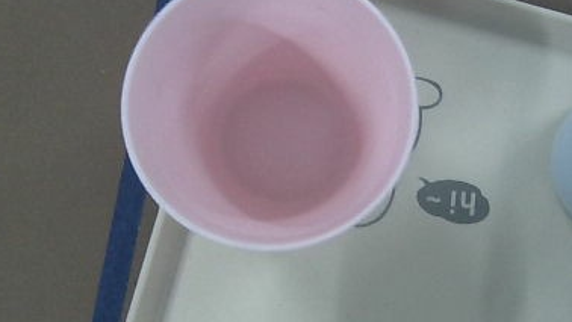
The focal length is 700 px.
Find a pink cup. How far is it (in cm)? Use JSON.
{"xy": [271, 114], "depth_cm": 26.5}
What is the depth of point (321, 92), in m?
0.266
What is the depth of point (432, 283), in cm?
26.6
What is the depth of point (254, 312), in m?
0.259
